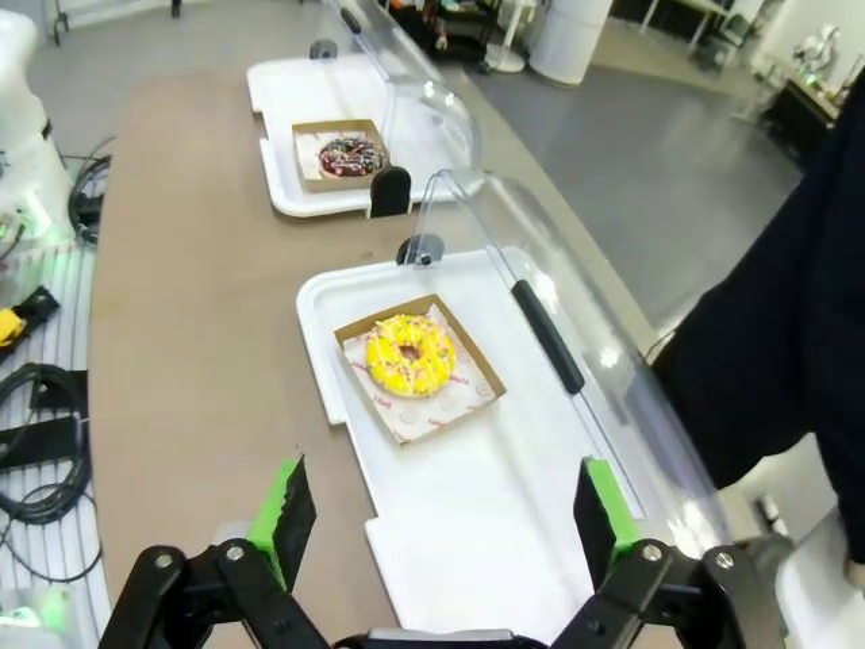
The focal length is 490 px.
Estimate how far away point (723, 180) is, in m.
2.85
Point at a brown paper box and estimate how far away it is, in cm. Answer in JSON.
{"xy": [419, 307], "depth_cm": 54.5}
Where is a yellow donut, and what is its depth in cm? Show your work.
Position in the image: (410, 350)
Endpoints: (366, 356), (454, 356)
Size in pixels = 454 - 366 = 88 px
True size: about 9.2 cm
Distance from the camera = focal length * true size / size in pixels = 490 * 9.2 / 88 = 51.2 cm
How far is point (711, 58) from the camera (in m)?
4.46
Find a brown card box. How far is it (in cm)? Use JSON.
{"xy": [316, 185], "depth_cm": 63.0}
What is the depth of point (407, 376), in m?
0.49
